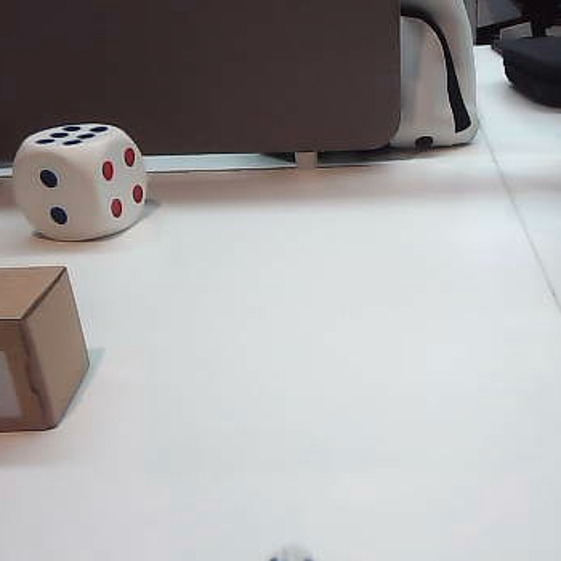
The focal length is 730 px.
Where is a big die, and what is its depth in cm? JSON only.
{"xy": [80, 172], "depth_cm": 59.0}
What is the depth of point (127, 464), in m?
0.36
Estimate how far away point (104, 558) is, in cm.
30.8
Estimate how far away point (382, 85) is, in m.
0.72
